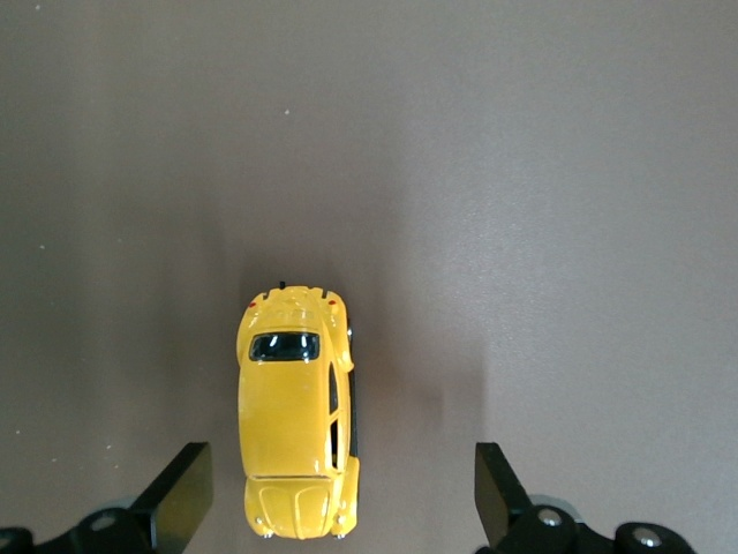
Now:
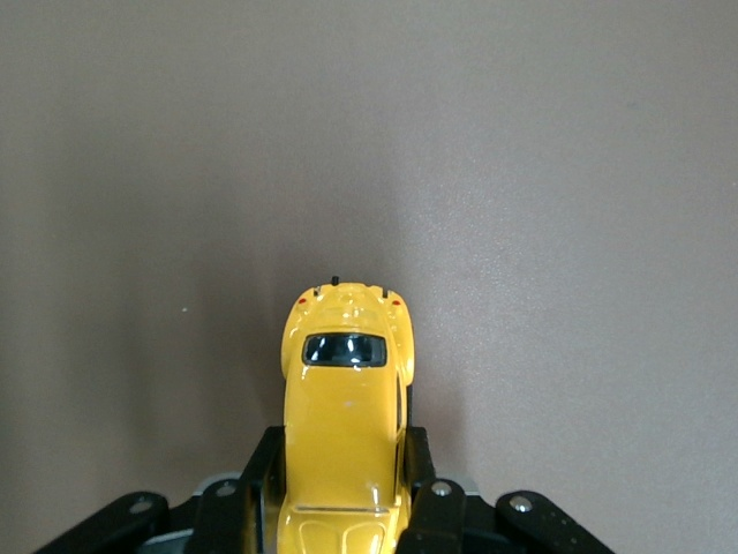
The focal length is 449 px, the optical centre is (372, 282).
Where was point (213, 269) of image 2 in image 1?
[316, 72]
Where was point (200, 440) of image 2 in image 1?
[292, 226]
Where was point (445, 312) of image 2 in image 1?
[521, 124]
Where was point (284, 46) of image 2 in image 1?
out of view
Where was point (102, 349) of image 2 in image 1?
[212, 139]
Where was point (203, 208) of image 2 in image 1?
[311, 16]
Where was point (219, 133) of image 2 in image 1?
out of view
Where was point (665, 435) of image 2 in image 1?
[711, 251]
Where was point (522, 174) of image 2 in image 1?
[606, 0]
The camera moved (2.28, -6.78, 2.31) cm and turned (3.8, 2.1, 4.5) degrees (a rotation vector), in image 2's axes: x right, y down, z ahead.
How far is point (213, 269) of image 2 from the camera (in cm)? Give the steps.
In image 1: (316, 72)
Lens distortion: small
With the camera's turn undone = (316, 72) rotated by (-3.8, -2.1, -4.5) degrees = (286, 112)
Parallax in y = 112 - 269 = -157 px
Pixels from centre = 112 - 282 = -170 px
Depth = (focal length * move down - pixels from centre * move ahead) / parallax = (449 * (-6.78) - (-170) * 2.31) / (-157) = (-3044.22 - (-392.7)) / (-157) = -2651.52 / (-157) = 16.9 cm
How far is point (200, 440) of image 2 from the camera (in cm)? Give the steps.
In image 1: (292, 226)
Lens distortion: small
With the camera's turn undone = (292, 226) rotated by (-3.8, -2.1, -4.5) degrees = (272, 263)
Parallax in y = 263 - 440 = -177 px
Pixels from centre = 263 - 282 = -19 px
Depth = (focal length * move down - pixels from centre * move ahead) / parallax = (449 * (-6.78) - (-19) * 2.31) / (-177) = (-3044.22 - (-43.89)) / (-177) = -3000.33 / (-177) = 17.0 cm
